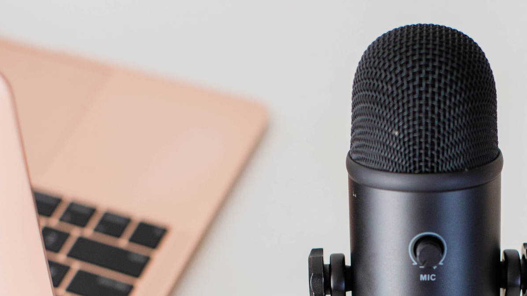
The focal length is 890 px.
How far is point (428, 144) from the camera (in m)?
0.352
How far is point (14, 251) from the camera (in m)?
0.332
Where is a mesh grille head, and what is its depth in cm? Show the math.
Position in the image: (423, 104)
Edges: (415, 172), (433, 24)
Apparent size = √((433 − 415)² + (172 − 24)²) = 149 px
Physical size ≈ 5.9 cm
Distance from the camera = focal length × physical size ÷ apparent size = 890 × 5.9 ÷ 149 = 35.2 cm
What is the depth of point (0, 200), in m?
0.324
